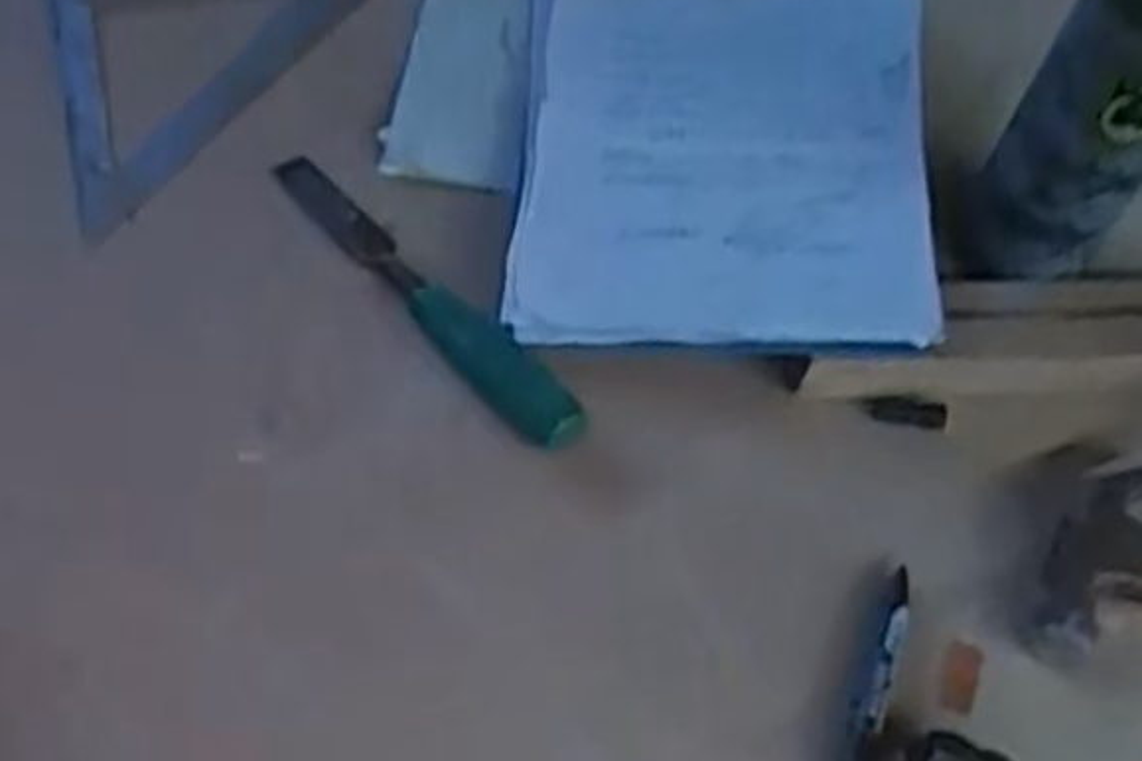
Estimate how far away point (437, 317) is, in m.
0.723
